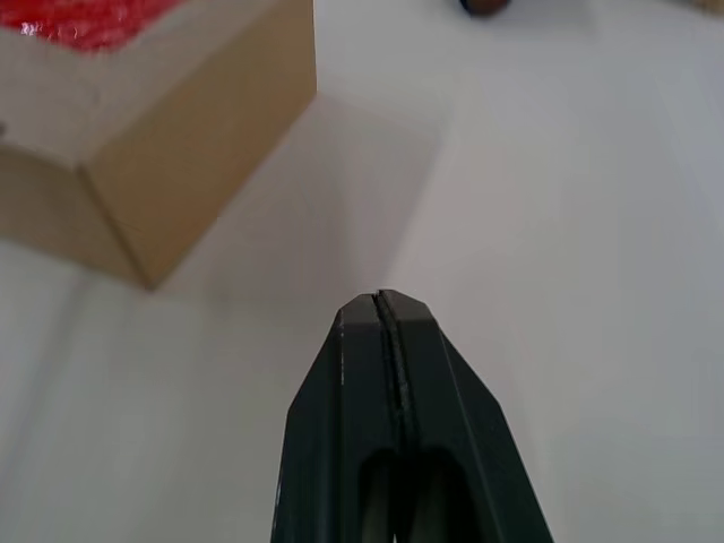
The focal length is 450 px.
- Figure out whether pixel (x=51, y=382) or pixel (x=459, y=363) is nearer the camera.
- Pixel (x=459, y=363).
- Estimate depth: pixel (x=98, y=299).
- 0.149 m.
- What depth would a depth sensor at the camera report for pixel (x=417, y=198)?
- 0.182 m.
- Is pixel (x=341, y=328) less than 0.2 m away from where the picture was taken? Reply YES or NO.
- YES.
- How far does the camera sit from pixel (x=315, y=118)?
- 0.216 m.
